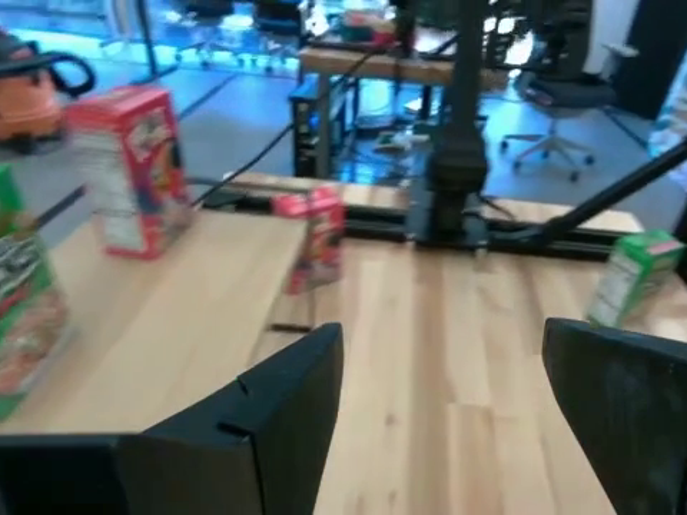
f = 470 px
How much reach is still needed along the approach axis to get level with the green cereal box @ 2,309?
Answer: ~12.2 cm
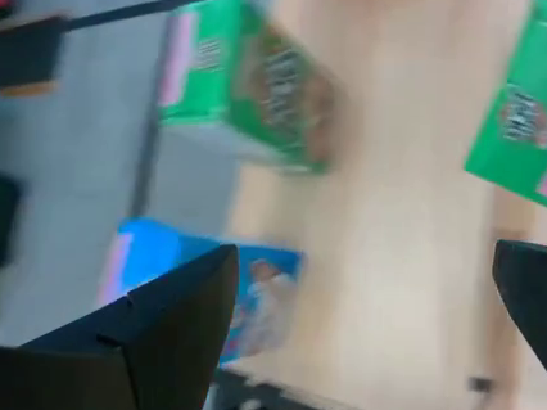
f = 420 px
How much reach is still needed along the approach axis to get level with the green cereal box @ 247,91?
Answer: ~13.3 cm
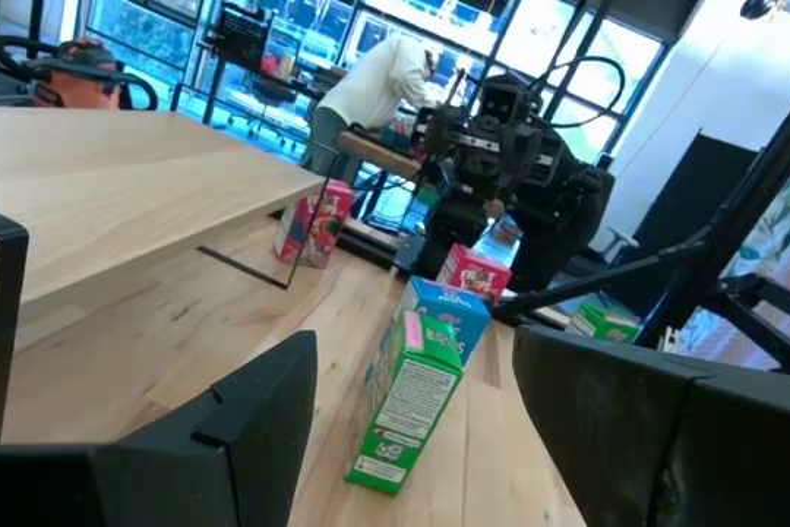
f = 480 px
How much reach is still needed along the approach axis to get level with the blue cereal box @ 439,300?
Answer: ~29.0 cm
